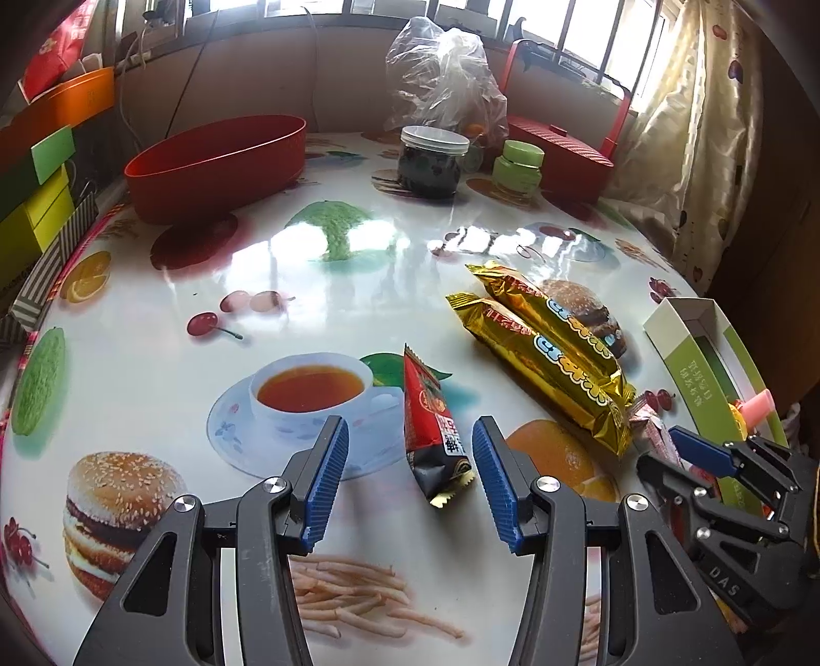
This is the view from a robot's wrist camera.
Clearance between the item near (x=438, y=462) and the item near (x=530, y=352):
4.7 cm
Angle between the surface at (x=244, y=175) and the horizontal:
89 degrees
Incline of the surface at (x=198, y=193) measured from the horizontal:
89 degrees
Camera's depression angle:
49 degrees
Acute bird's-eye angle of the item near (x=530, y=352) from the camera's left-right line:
44 degrees
